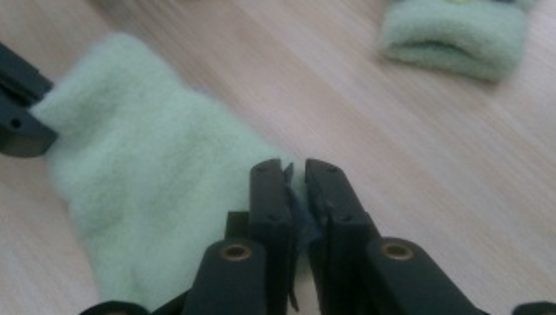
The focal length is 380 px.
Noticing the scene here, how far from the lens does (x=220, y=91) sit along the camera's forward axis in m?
0.176

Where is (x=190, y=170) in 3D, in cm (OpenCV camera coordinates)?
(-2.3, 0.4, 10.0)

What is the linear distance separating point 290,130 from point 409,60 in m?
0.062

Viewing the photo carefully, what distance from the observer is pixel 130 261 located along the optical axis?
114 millimetres

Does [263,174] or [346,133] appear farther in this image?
[346,133]

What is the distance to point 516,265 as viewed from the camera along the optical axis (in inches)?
5.40

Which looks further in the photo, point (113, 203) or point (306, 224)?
point (113, 203)

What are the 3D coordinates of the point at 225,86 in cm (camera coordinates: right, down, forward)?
(-2.5, -3.3, 17.7)

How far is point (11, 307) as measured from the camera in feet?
0.459

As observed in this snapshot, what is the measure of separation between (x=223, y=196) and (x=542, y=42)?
0.166m

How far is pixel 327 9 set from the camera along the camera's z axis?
7.62 inches

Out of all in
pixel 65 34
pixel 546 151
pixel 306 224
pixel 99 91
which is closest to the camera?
pixel 306 224

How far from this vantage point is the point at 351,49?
0.182 m

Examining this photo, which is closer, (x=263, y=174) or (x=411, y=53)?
(x=263, y=174)

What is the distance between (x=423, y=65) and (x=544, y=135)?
0.055 metres

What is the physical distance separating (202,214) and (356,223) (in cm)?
4.3

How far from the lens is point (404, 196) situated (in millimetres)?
150

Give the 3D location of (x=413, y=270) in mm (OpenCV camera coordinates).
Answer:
(22, 18, 63)

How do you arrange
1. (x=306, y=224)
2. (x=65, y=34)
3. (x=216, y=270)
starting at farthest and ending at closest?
1. (x=65, y=34)
2. (x=306, y=224)
3. (x=216, y=270)

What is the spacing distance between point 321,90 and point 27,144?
0.384 feet

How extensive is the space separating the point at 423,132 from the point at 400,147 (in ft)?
0.040

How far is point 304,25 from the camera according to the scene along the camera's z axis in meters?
0.190

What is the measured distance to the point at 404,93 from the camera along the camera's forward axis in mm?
170
